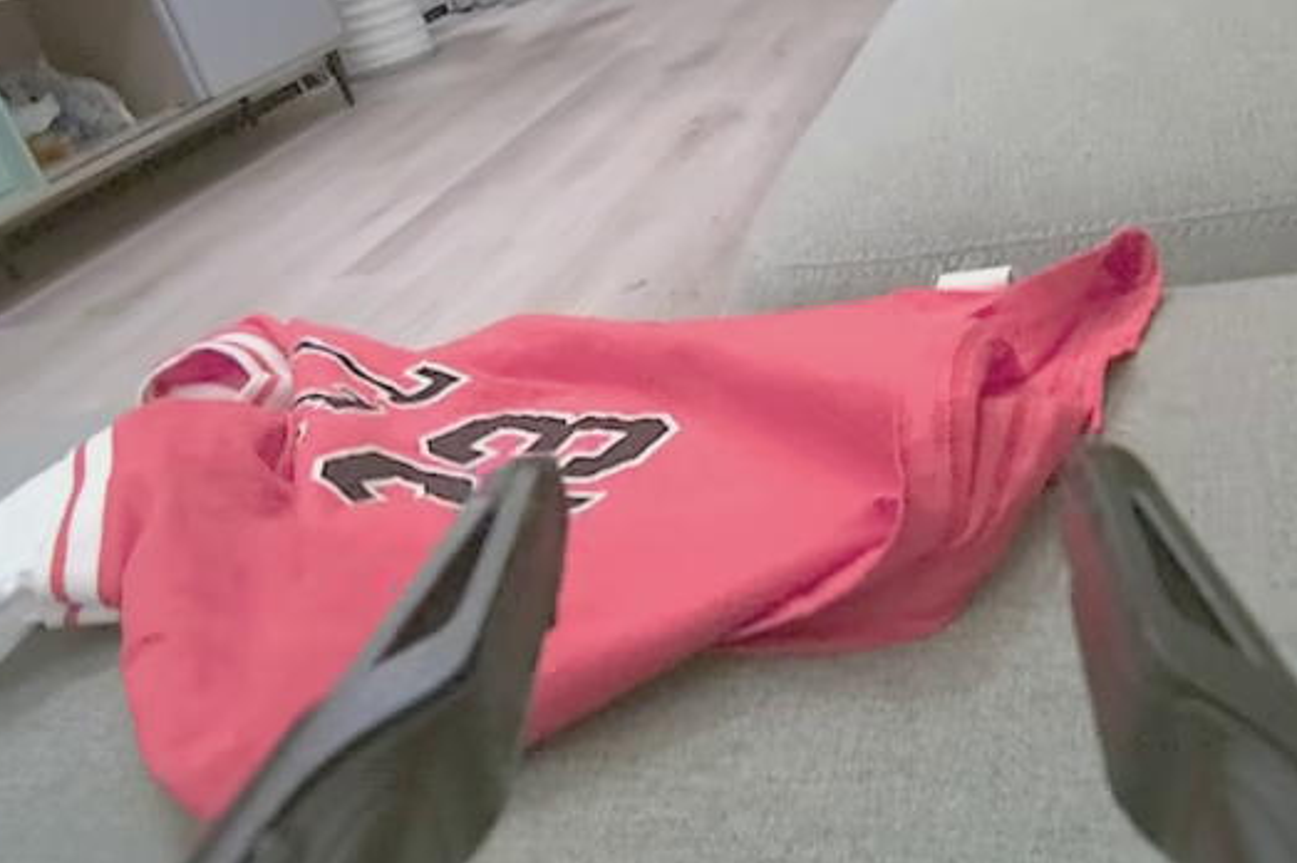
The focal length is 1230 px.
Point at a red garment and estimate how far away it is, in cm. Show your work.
Pixel: (809, 452)
Opposite edges: (71, 602), (1106, 365)
Apparent size = sqrt((1106 - 71)^2 + (602 - 365)^2) = 1062 px
True size: about 28.1 cm
Depth = focal length * true size / apparent size = 1230 * 28.1 / 1062 = 32.5 cm
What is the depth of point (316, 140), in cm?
273.8
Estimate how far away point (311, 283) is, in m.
1.843
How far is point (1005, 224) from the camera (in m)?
0.551
